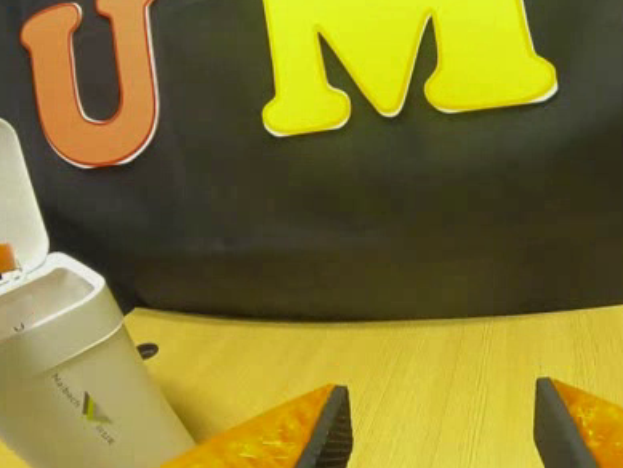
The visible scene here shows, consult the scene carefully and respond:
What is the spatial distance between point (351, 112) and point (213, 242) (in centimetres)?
31.0

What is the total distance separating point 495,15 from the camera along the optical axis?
48.5cm

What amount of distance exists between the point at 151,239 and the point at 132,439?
41.1 centimetres

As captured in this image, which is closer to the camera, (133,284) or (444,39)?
(444,39)

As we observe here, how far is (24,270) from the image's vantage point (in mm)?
573

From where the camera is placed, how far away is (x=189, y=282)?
829mm

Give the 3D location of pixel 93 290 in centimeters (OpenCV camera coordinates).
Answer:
(-20.3, 6.4, 44.2)

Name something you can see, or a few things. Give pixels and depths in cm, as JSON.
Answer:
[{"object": "wooden table", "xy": [458, 420], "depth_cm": 54.5}, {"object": "bin", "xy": [50, 363], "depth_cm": 41.0}]

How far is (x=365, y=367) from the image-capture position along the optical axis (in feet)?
2.234

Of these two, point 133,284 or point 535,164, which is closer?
point 535,164

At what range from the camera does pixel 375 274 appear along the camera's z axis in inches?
28.00

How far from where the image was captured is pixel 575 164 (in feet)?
1.754

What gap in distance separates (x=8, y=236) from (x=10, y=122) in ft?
1.281

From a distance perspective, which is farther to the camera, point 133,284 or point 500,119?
point 133,284

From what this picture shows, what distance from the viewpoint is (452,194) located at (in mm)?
608

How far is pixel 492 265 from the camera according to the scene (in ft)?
2.127

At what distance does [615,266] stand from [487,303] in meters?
0.188

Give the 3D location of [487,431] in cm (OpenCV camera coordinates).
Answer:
(18.0, 25.9, 51.6)
